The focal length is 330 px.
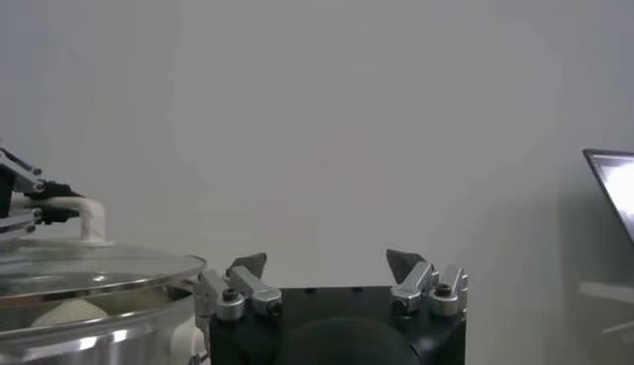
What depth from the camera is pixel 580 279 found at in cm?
63.8

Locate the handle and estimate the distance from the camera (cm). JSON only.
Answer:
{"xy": [88, 218], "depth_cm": 30.0}

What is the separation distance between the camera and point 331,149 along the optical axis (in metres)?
0.611

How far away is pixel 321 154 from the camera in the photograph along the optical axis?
0.609 m

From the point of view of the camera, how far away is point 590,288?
63.7 centimetres

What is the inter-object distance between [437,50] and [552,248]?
0.449 metres

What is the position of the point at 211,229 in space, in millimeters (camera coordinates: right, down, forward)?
(-194, 73, 585)

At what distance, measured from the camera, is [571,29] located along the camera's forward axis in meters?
0.659

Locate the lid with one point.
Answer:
(94, 264)

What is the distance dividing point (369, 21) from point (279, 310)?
61.7 cm

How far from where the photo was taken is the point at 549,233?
63.6cm

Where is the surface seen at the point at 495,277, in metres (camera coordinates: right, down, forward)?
(0.338, 0.170, 0.622)

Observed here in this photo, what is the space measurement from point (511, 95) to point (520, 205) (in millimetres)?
215

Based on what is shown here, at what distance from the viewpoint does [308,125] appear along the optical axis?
612 millimetres

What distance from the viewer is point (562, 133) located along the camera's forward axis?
0.646m

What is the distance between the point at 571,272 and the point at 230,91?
29.36 inches
